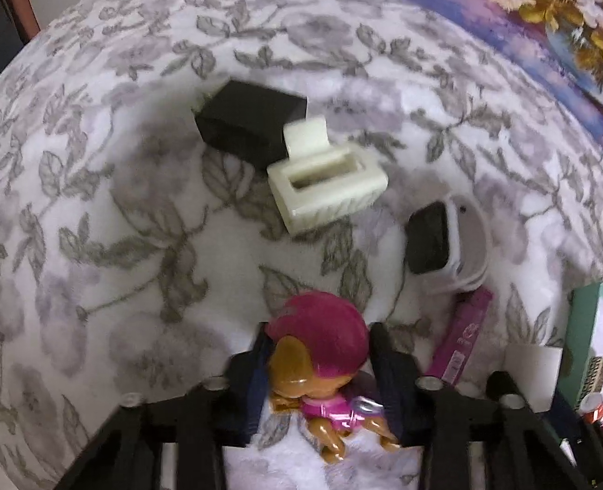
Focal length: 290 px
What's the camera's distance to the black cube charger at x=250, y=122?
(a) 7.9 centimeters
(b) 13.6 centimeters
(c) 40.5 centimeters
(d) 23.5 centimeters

b

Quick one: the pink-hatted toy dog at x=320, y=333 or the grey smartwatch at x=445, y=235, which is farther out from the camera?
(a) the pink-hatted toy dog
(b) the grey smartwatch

b

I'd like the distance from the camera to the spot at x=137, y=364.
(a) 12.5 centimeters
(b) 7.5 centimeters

a

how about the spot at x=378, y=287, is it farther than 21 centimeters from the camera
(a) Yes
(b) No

b

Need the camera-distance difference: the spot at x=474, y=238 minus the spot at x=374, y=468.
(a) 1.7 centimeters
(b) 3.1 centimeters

b

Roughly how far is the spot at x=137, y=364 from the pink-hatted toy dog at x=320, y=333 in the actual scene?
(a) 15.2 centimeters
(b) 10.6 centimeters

b

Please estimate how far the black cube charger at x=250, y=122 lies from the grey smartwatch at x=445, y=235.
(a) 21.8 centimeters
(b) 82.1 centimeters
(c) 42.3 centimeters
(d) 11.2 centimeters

d

